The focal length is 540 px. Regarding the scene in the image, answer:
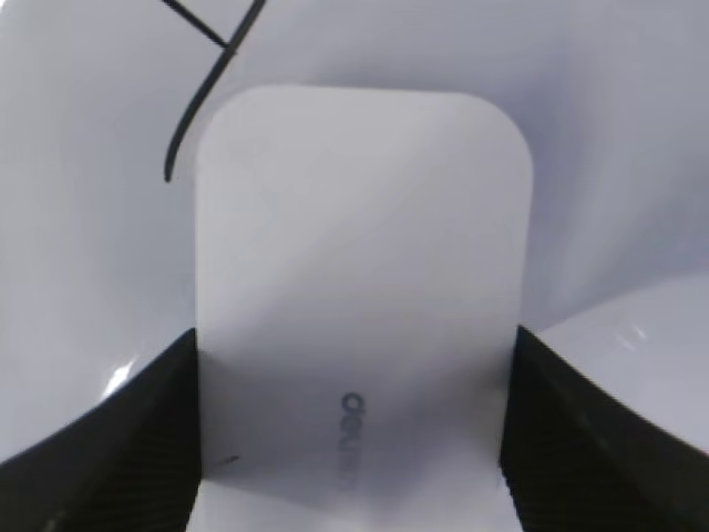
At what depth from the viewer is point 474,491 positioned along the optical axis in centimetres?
11.2

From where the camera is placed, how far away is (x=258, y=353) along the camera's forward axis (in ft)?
0.341

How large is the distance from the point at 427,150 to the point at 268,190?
0.096 feet

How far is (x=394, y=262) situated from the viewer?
101 millimetres

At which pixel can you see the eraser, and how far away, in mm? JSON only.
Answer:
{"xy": [357, 278], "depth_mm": 101}

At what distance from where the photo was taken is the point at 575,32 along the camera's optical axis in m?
0.124

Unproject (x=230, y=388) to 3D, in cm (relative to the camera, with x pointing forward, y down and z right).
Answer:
(10.5, 2.8, -2.4)

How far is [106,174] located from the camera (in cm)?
13.7

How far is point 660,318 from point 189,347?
4.49 inches

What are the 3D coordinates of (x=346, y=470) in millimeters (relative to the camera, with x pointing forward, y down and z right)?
(110, 45, -2)

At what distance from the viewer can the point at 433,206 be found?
0.325 ft

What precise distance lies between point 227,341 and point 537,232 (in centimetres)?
7.9

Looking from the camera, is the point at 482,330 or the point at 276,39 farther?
the point at 276,39

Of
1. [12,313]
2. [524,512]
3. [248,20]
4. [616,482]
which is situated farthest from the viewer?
[12,313]

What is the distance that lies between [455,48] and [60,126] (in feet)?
0.320

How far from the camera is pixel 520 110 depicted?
0.129 m

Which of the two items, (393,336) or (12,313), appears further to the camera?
(12,313)

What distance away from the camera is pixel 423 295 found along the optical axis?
102 millimetres
